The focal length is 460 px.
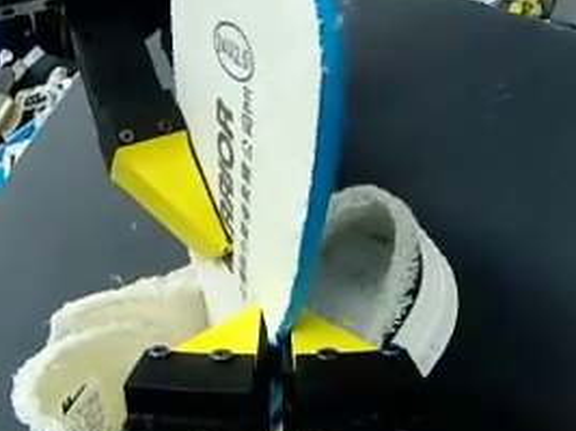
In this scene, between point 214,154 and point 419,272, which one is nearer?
point 214,154

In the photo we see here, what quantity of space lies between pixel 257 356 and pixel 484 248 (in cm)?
12.8

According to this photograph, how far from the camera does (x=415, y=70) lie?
24.2 centimetres

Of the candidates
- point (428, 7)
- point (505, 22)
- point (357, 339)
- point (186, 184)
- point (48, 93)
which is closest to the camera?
point (357, 339)

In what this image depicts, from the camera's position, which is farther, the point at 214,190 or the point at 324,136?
the point at 214,190

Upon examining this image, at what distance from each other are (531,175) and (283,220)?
0.145 m

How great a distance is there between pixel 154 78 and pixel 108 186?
10.53 inches

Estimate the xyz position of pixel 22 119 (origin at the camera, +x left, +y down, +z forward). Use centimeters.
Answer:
(70.8, -23.2, 104.9)

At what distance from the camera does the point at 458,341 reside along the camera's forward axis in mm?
174

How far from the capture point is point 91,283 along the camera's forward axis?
32.2cm

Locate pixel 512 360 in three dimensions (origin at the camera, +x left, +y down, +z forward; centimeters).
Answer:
(-8.7, 6.0, 15.9)

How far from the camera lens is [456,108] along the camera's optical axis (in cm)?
21.8

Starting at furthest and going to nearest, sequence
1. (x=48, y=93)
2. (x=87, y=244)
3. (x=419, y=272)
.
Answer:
(x=48, y=93), (x=87, y=244), (x=419, y=272)

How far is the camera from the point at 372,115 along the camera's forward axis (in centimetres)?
24.6

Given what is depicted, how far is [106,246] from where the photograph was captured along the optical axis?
330 millimetres

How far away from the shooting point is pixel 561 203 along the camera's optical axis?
0.559 ft

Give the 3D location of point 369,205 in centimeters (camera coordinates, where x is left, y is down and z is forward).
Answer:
(-3.0, -0.3, 16.5)

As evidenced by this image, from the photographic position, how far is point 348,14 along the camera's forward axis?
0.961 ft

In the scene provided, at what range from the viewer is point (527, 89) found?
0.199 metres

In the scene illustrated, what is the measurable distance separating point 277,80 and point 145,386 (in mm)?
63

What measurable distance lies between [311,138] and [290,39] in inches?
0.72

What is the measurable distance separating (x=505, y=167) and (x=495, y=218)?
2.6cm

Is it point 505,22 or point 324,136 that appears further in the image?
point 505,22
